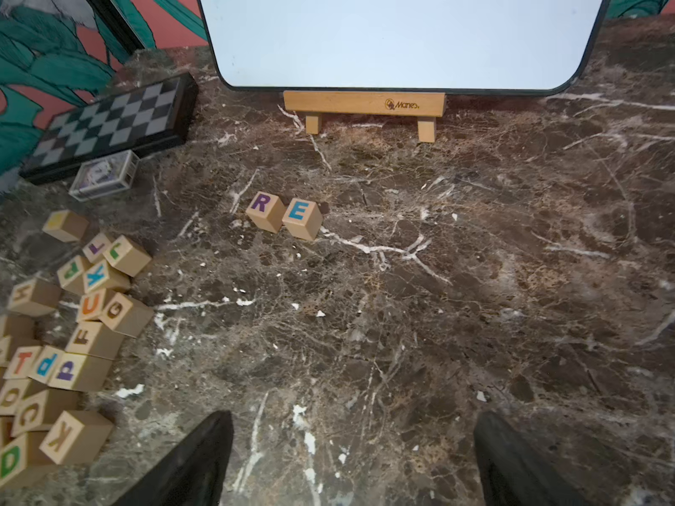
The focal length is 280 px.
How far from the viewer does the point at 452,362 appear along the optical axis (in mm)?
227

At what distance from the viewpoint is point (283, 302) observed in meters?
0.294

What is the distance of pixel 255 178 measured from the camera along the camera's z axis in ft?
1.286

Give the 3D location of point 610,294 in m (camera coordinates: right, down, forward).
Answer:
(0.224, 0.032, 0.219)

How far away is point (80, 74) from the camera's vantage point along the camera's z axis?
2.075 ft

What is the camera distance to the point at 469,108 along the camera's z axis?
35.2cm

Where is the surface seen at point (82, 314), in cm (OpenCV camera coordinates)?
(-27.1, 6.2, 31.5)

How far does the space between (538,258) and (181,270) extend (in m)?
0.383

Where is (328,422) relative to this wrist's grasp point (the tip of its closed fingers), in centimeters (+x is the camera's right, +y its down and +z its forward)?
(-1.2, 7.8, 13.8)

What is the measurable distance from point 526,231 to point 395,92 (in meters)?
0.192

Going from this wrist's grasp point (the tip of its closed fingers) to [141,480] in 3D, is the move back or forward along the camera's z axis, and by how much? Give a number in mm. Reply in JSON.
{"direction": "back", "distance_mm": 29}

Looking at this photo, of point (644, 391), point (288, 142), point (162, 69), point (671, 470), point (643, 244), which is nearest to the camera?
point (671, 470)

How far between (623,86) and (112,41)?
37.26 inches

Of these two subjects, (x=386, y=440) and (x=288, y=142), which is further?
(x=288, y=142)

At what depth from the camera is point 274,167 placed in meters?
0.394

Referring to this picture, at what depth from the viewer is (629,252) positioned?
229 millimetres

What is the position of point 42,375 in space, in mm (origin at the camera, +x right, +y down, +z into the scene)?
(-289, 113, 290)

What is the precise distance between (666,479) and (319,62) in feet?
1.438

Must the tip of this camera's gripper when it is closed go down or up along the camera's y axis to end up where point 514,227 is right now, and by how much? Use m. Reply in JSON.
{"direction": "up", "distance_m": 0.075}

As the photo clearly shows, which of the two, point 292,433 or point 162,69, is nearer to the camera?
point 292,433

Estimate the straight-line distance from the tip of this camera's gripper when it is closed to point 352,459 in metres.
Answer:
0.155

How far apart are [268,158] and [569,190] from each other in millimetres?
357

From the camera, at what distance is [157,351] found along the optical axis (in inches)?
11.99

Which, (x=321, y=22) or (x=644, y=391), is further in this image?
(x=321, y=22)

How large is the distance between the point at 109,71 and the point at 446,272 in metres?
0.845

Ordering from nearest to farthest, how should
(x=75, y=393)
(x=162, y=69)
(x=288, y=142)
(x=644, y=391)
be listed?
(x=644, y=391)
(x=75, y=393)
(x=288, y=142)
(x=162, y=69)

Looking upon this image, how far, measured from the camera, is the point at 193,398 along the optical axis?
0.271m
